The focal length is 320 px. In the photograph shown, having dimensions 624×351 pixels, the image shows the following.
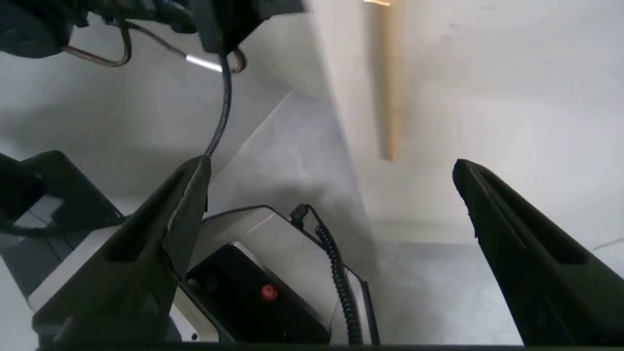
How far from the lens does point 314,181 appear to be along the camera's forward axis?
88.8 centimetres

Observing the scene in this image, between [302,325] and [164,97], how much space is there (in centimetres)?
57.7

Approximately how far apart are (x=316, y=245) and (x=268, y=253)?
0.112 metres

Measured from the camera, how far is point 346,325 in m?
0.649

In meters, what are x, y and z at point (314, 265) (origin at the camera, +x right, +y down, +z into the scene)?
(0.007, 0.199, 0.702)

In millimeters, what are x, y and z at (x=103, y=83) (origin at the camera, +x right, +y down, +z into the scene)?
(-397, -176, 603)

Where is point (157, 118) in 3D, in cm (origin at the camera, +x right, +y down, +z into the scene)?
(-35.3, -13.1, 72.6)

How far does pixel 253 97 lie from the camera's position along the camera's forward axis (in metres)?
0.905

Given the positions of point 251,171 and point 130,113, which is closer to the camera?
point 130,113

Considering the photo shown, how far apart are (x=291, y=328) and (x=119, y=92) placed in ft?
1.933

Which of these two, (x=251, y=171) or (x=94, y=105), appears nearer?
(x=94, y=105)

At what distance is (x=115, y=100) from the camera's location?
0.638 m

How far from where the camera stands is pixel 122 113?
0.661 meters

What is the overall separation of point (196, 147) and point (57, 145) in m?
0.310

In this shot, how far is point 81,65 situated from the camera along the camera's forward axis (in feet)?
1.840

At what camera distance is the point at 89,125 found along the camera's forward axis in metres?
0.626

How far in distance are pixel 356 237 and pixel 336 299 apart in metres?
0.181

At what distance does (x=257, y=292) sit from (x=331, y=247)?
0.608 ft

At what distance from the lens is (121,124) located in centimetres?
67.3

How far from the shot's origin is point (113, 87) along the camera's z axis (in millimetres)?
619

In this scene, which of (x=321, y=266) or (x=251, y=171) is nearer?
(x=321, y=266)
